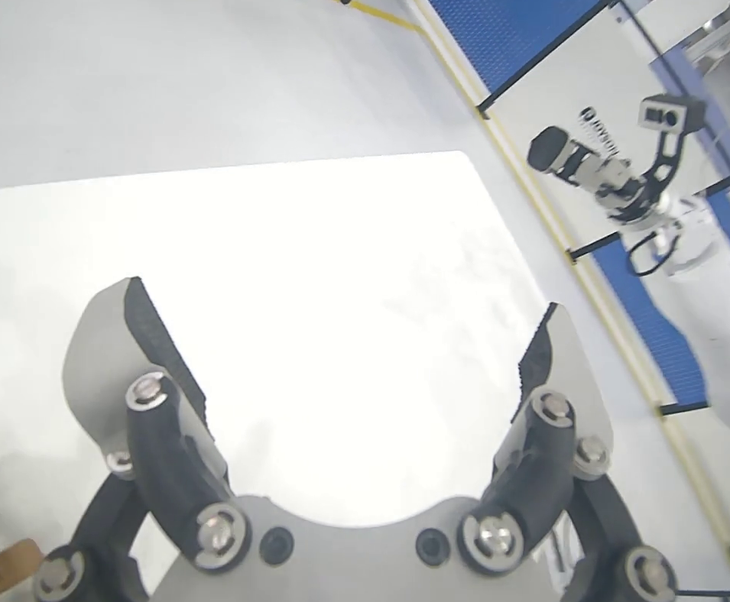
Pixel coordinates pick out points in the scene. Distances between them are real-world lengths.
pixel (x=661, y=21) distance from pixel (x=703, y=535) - 451 centimetres
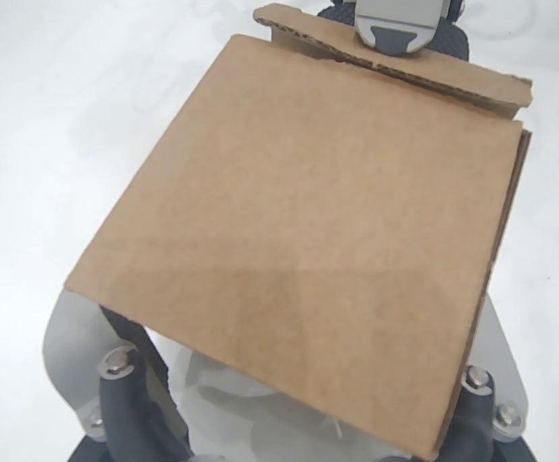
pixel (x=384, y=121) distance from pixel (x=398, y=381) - 6 centimetres
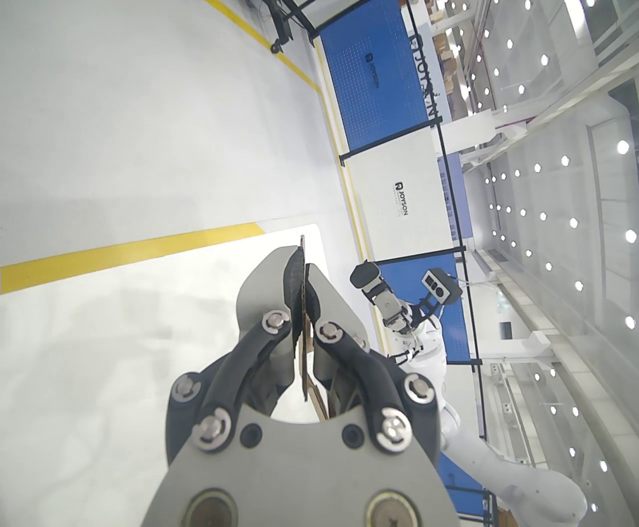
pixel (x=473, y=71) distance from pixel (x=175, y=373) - 658 centimetres
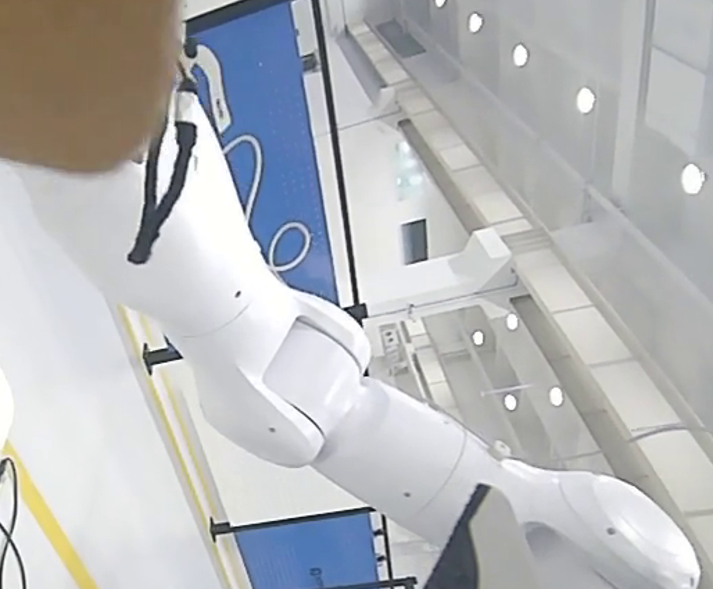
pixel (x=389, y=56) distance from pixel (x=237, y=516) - 485 centimetres
